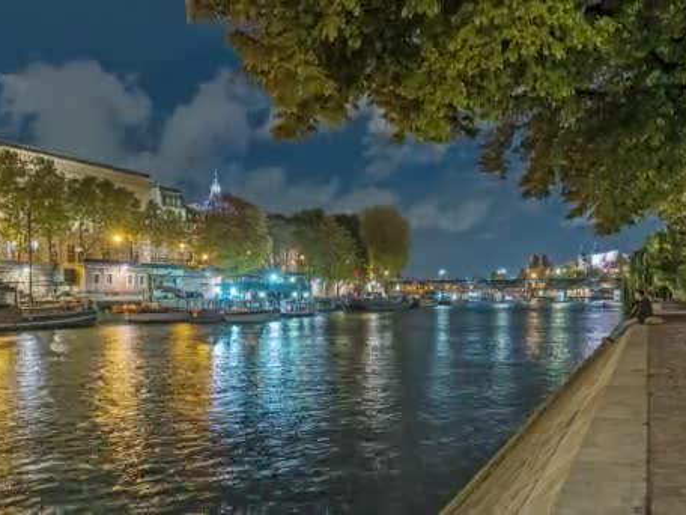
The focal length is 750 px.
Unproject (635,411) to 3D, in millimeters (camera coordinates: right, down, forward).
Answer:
(2996, 1578, 7634)

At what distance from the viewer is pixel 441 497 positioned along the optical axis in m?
11.3

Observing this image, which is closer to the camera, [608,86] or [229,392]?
[608,86]

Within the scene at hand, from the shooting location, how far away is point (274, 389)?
2295cm

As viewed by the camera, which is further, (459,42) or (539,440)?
(539,440)

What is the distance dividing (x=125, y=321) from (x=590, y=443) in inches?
2625

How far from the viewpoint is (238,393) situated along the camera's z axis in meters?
22.1

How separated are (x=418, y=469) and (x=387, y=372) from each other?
48.1ft

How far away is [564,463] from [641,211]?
10.4m

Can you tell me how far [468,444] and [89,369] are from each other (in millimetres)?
18186

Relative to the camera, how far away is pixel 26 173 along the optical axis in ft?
237

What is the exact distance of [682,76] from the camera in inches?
344

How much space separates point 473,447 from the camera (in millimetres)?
14497

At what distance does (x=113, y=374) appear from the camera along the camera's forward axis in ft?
88.3

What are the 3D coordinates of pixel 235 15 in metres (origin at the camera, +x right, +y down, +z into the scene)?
(-0.99, -2.22, 6.92)

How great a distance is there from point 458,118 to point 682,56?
2.68 m

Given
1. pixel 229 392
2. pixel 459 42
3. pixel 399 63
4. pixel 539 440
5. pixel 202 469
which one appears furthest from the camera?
pixel 229 392

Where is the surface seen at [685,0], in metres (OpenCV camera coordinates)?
(3.42, -2.56, 7.44)

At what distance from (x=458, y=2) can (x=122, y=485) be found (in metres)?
8.98

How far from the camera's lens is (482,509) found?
7.63 metres

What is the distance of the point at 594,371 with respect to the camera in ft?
51.4

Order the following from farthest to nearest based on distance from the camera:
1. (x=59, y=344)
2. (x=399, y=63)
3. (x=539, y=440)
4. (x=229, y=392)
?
(x=59, y=344), (x=229, y=392), (x=539, y=440), (x=399, y=63)
